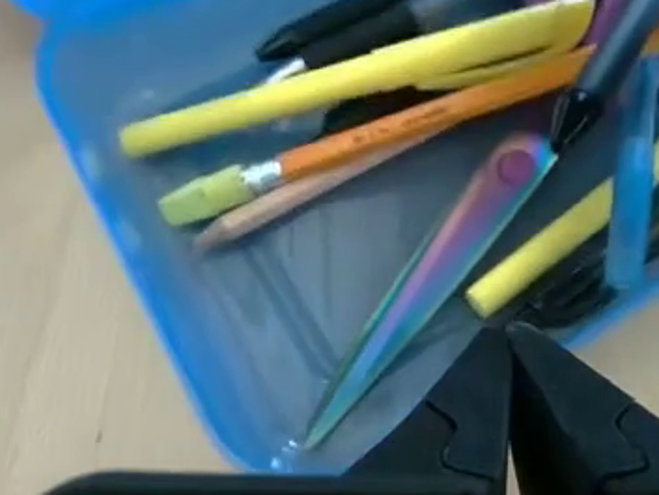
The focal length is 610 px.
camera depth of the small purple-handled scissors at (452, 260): 158 mm
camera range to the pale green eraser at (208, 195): 175 mm
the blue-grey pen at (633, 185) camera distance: 144 mm
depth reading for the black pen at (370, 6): 186 mm
